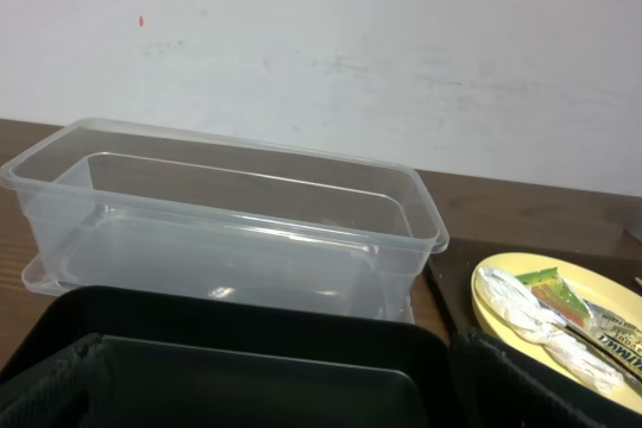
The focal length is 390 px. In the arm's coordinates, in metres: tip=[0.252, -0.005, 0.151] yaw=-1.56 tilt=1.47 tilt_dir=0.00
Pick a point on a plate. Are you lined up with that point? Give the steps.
Plate: pixel (597, 289)
Where the gripper would land if it went straight down: below the picture
Gap right in the picture ≈ 0.338 m
Gap up in the picture ≈ 0.219 m
Picture right, in the arm's axes = (cos(yaw), sin(yaw)) = (cos(-1.56), sin(-1.56)) = (0.011, -1.000)
Picture up, in the arm's axes = (-sin(yaw), cos(yaw)) = (1.000, 0.011)
Move = gap right * picture right + gap up * picture up = 0.338 * (0.011, -1.000) + 0.219 * (1.000, 0.011) = (0.223, -0.336) m
New position = tip + move = (0.252, -0.005) + (0.223, -0.336) = (0.475, -0.341) m
Length of the move = sqrt(0.223^2 + (-0.336)^2) = 0.403 m
Lined up (within 0.02 m)? 0.403 >= 0.02, so no
